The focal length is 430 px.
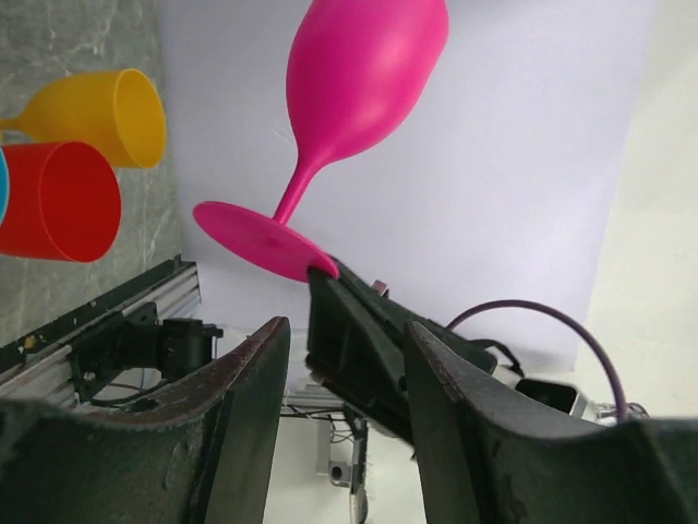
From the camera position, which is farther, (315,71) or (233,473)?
(315,71)

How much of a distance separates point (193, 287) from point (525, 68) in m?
0.762

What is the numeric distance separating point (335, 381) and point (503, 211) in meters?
0.698

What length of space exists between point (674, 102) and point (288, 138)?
74.1cm

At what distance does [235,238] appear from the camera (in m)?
0.208

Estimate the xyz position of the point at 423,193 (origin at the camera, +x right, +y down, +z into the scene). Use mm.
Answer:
(149, -140, 840)

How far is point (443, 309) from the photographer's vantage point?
925mm

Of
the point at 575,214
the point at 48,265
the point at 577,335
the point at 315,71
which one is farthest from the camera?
the point at 577,335

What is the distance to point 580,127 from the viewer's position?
797 millimetres

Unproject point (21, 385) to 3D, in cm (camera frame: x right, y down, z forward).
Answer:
(-34.6, 12.8, 44.7)

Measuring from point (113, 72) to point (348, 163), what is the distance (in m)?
0.517

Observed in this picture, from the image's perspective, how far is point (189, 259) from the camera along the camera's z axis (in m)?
0.884

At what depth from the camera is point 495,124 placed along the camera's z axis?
795 mm

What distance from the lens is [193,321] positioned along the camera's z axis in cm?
58.2

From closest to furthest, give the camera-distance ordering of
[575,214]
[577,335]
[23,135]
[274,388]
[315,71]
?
[274,388], [315,71], [23,135], [575,214], [577,335]

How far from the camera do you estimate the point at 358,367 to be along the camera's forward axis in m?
0.254

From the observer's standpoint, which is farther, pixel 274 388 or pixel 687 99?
pixel 687 99

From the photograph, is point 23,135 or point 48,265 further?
point 48,265

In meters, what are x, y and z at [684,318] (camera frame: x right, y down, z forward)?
(0.758, 0.120, 0.949)

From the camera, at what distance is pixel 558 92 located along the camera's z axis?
0.776 m

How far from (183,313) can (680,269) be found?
104.9 centimetres

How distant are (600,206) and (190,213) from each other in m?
0.825

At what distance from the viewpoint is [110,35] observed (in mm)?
591
